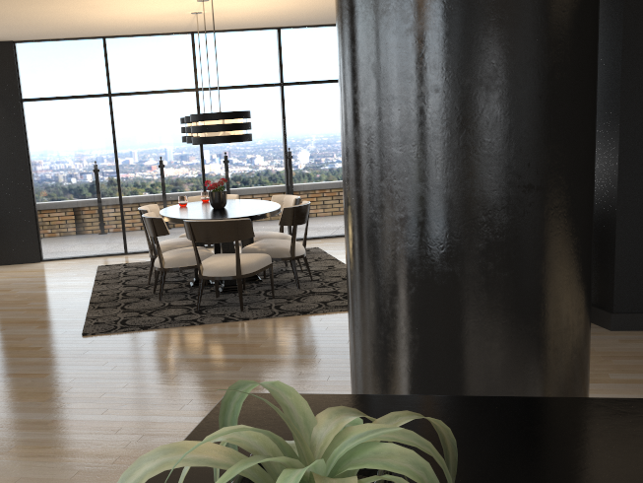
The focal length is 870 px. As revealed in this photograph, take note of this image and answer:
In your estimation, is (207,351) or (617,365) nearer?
(617,365)

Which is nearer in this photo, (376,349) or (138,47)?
(376,349)

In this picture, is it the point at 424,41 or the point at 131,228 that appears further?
the point at 131,228

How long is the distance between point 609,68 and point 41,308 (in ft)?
17.3

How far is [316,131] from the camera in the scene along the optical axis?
11.7 metres

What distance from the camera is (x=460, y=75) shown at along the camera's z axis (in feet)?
7.90

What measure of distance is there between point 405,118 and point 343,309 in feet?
16.2

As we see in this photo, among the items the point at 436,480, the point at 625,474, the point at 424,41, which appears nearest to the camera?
the point at 436,480

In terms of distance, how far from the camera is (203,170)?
37.4 ft

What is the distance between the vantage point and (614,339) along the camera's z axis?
5963 mm

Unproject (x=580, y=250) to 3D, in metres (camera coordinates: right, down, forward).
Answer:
(0.78, 0.03, 2.71)

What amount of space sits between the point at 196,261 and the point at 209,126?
45.6 inches

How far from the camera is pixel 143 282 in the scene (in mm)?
9079

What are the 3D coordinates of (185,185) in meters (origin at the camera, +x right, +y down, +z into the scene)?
(-1.78, -0.72, 11.44)

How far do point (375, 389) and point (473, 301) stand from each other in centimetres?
39

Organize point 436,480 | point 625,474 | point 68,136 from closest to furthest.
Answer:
point 436,480 → point 625,474 → point 68,136

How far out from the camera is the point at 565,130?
102 inches

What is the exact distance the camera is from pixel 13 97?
35.4ft

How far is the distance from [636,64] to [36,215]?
7.69m

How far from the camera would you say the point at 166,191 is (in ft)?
37.4

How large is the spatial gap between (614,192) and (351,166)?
13.2 ft

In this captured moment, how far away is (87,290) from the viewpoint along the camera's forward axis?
8.89m

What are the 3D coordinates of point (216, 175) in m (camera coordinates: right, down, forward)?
(-1.39, -0.85, 11.50)
